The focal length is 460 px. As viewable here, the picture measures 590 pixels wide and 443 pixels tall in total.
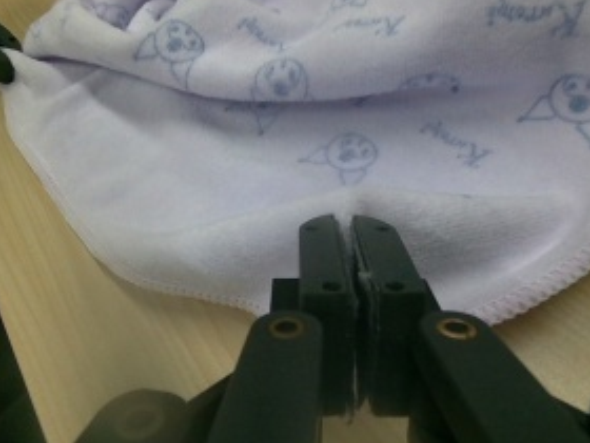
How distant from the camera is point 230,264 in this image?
137 mm

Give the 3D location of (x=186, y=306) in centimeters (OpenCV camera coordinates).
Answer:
(-3.8, 3.0, 16.2)

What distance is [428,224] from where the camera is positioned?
0.114m

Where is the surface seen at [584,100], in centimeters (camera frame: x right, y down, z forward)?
(7.7, -3.2, 11.9)

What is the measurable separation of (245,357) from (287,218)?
71mm

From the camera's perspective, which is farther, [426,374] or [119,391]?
[119,391]

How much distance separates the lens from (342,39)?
0.156 meters

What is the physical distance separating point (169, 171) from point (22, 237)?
0.080 metres

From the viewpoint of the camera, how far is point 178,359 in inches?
5.96

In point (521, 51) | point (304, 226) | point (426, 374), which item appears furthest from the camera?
point (521, 51)

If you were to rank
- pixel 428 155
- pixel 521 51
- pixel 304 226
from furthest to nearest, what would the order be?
1. pixel 428 155
2. pixel 521 51
3. pixel 304 226

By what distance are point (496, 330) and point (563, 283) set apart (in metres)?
0.019

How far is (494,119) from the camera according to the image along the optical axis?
13.8 centimetres

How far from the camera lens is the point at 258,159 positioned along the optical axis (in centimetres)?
17.5

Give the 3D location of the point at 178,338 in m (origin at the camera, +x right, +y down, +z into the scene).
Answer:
(-0.040, 0.040, 0.156)

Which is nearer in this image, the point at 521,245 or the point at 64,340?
the point at 521,245

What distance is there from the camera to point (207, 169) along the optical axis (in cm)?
18.0

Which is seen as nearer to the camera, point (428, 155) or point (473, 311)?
point (473, 311)

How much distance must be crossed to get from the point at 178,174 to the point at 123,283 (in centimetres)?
4.7

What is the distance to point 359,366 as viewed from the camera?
0.084 meters

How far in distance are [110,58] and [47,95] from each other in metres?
0.056

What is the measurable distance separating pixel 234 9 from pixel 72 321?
14.0 cm

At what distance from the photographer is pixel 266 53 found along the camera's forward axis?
0.579 feet
